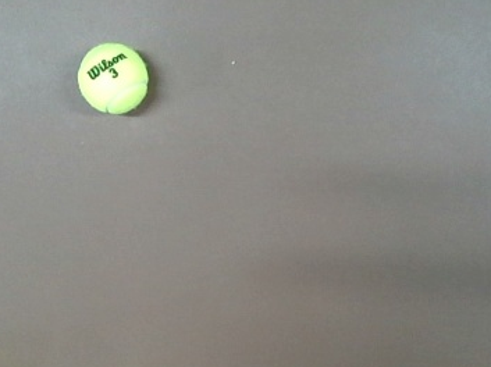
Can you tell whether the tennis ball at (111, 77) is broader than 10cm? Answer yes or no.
no
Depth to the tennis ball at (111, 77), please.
around 52cm
